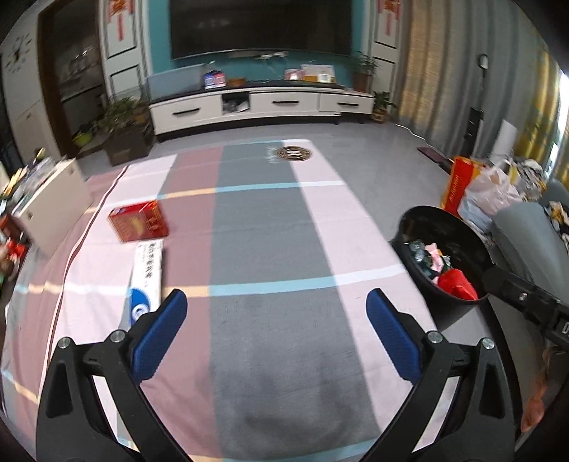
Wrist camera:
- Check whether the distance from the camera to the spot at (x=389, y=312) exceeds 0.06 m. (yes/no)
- Yes
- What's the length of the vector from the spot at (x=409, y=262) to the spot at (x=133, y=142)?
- That's roughly 1.827 m.
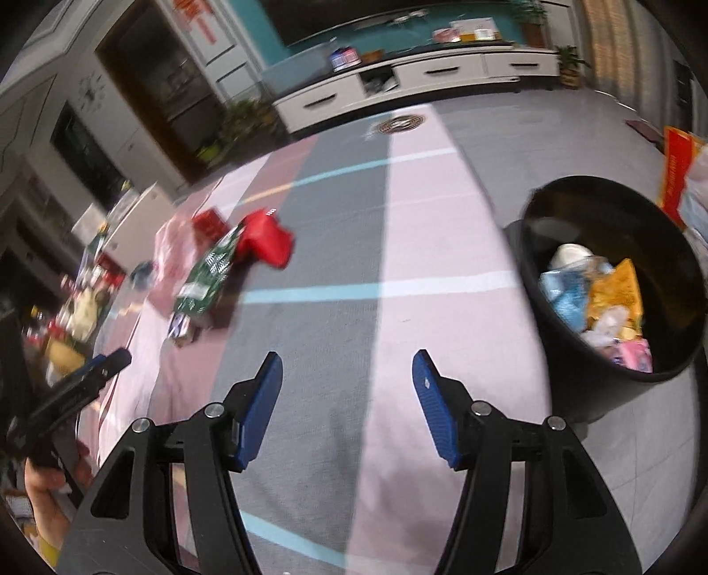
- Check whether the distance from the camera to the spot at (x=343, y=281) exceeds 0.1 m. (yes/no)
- Yes
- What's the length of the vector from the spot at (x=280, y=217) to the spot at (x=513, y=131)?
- That's roughly 1.269 m.
